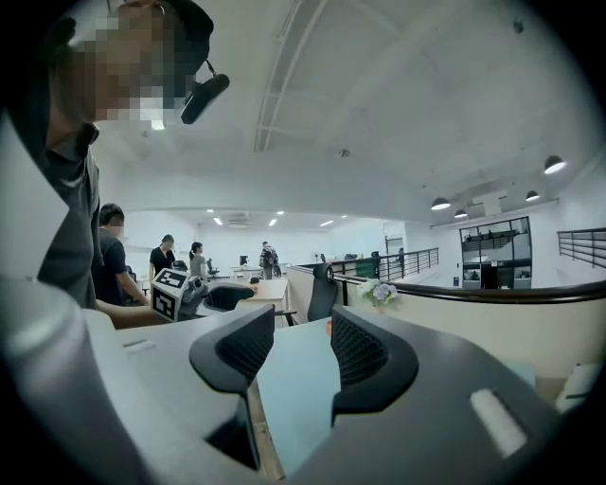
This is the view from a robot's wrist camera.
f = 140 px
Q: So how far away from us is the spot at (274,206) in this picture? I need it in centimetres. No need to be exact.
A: 273 centimetres from the camera.
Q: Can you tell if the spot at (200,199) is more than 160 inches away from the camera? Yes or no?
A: no
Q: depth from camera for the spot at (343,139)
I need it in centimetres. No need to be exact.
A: The spot at (343,139) sits about 259 centimetres away.
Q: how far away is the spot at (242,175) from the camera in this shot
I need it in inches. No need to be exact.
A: Maybe 100 inches.
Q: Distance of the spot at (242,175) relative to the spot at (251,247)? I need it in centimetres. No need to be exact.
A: Straight line: 336 centimetres.
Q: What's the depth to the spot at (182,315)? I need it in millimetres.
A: About 185 millimetres.
